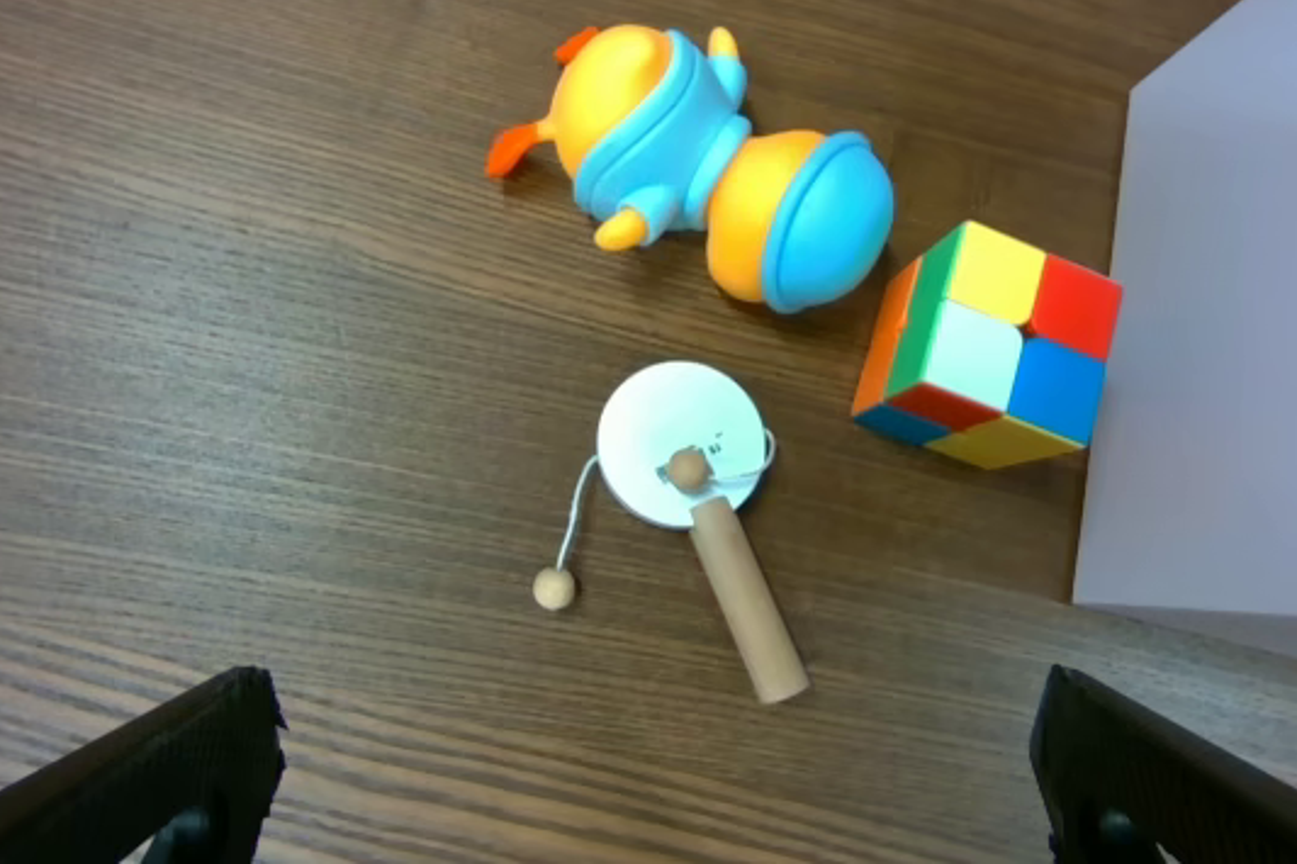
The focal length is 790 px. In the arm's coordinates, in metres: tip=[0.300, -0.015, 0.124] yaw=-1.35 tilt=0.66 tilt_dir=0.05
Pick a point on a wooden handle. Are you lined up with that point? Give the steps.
Wooden handle: at (765, 643)
Where the gripper would land if lowered vertically: (595, 635)
Error right in the picture ≈ 0.046 m
Error up in the picture ≈ -0.001 m
Picture right, in the arm's axes = (cos(yaw), sin(yaw)) = (cos(-1.35), sin(-1.35)) = (0.219, -0.976)
Picture up, in the arm's axes = (-sin(yaw), cos(yaw)) = (0.976, 0.219)
Move = error right × picture right + error up × picture up = 0.046 × (0.219, -0.976) + (-0.001) × (0.976, 0.219) = (0.009, -0.045) m
Goal = tip + move = (0.300, -0.015) + (0.009, -0.045) = (0.309, -0.060) m
Distance to move = √(0.009² + (-0.045)²) = 0.046 m
Lined up (within 0.02 m)? 0.046 ≥ 0.02, so no
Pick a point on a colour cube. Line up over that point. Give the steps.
Colour cube: at (981, 380)
Where the gripper would land if lowered vertically: (595, 635)
Error right in the picture ≈ 0.097 m
Error up in the picture ≈ 0.067 m
Picture right, in the arm's axes = (cos(yaw), sin(yaw)) = (cos(-1.35), sin(-1.35)) = (0.219, -0.976)
Picture up, in the arm's axes = (-sin(yaw), cos(yaw)) = (0.976, 0.219)
Move = error right × picture right + error up × picture up = 0.097 × (0.219, -0.976) + 0.067 × (0.976, 0.219) = (0.087, -0.080) m
Goal = tip + move = (0.300, -0.015) + (0.087, -0.080) = (0.387, -0.095) m
Distance to move = √(0.087² + (-0.080)²) = 0.118 m
Already lined up (within 0.02 m)? 0.118 ≥ 0.02, so no
